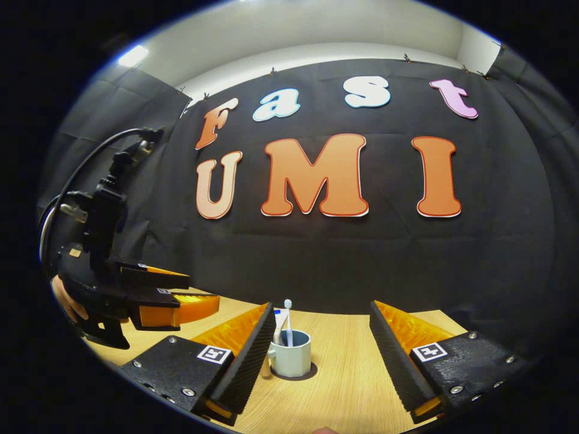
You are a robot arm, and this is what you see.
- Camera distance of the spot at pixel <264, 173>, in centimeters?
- It's about 67.3 centimeters away.
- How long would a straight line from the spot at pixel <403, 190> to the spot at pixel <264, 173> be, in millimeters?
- About 468 millimeters, straight-line.
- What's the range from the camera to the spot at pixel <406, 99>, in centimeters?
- Roughly 48.5 centimeters from the viewpoint.
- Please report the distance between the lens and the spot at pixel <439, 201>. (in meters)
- Estimated at 0.434 meters.
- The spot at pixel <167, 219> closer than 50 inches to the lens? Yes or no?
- yes
